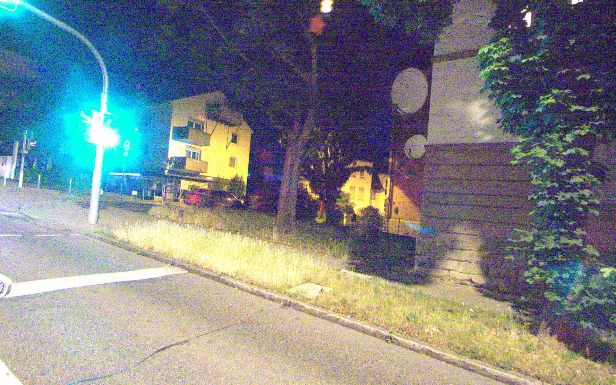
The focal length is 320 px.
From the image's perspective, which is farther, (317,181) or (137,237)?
(317,181)

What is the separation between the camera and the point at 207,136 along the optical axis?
31379 millimetres

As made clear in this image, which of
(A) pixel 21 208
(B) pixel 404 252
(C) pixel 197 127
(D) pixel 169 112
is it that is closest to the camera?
(B) pixel 404 252

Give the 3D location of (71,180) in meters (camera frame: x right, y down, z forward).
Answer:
(-14.98, -1.23, 19.89)

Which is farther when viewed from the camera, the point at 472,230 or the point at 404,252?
the point at 404,252

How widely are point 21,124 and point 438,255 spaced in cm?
2671

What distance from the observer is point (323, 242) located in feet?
33.5

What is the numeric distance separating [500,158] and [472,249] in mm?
1912

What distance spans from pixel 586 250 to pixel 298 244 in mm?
7067

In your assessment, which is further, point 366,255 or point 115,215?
point 115,215

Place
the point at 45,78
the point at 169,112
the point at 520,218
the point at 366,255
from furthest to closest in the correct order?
the point at 169,112 > the point at 45,78 > the point at 366,255 > the point at 520,218

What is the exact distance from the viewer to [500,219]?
651cm

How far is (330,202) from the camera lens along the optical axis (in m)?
23.4

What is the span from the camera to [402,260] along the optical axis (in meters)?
9.15

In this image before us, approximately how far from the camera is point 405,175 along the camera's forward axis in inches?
841

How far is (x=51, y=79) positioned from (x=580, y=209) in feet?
92.0

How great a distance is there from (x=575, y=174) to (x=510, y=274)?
125 inches

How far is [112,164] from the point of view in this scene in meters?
34.1

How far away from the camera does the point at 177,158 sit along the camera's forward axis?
29543mm

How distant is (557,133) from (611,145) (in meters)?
0.81

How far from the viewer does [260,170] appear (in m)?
69.0

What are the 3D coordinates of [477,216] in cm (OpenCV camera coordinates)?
(356, 31, 672)

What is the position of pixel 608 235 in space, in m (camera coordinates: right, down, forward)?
(5.35, 0.60, 5.66)
